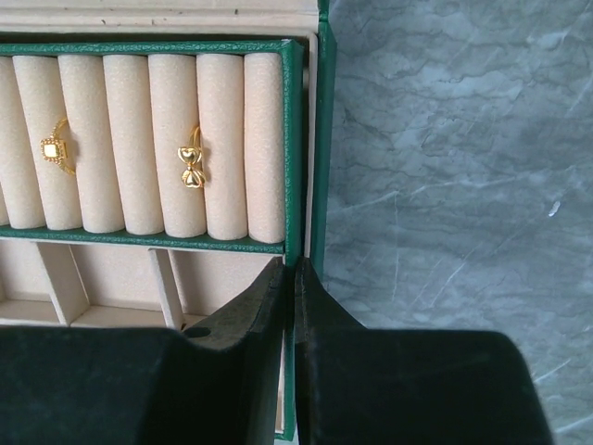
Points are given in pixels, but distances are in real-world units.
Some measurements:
* **the spot at pixel <228, 63> / the spot at pixel <205, 53> distance:** 8 mm.
* **farther from lens, the spot at pixel <498, 247> or the spot at pixel <228, 63>:** The spot at pixel <498, 247>.
* **point-to-point distance the spot at pixel <90, 75>–the spot at pixel <286, 18>:** 70 mm.
* **lens-to-spot at pixel <208, 205> distance:** 130 mm.
